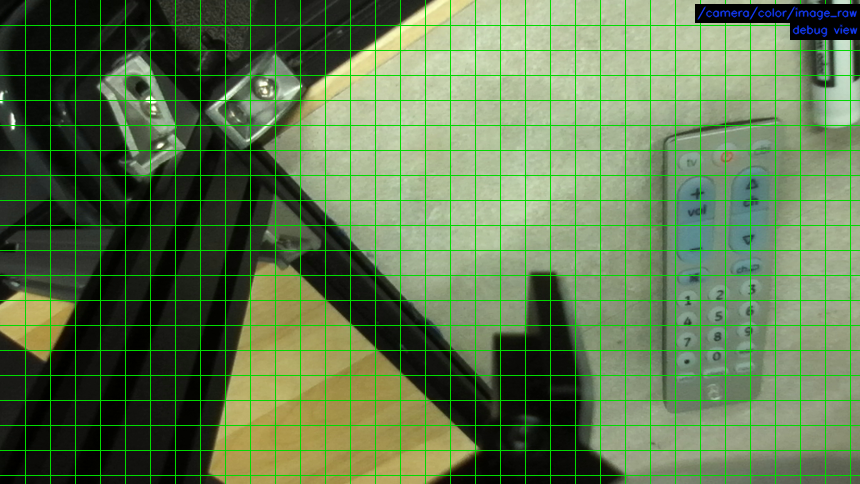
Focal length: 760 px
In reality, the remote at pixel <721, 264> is 4.9 cm wide.
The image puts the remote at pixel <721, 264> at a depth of 33.5 cm.
